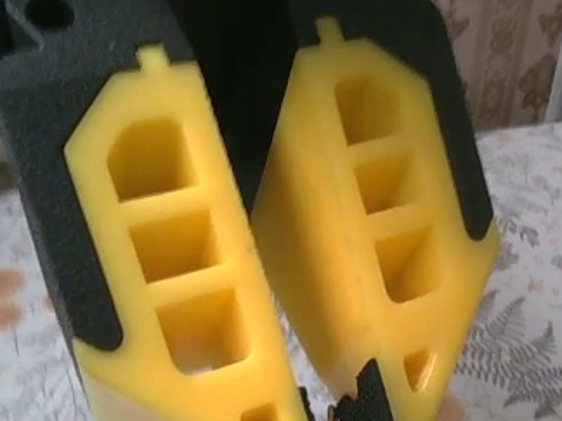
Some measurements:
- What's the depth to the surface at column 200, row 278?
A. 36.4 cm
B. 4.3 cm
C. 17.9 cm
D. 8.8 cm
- D
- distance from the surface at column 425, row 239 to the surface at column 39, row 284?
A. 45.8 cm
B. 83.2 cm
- A
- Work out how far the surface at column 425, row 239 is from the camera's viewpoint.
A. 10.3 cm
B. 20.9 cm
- A
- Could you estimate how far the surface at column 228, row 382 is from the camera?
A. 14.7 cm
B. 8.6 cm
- B
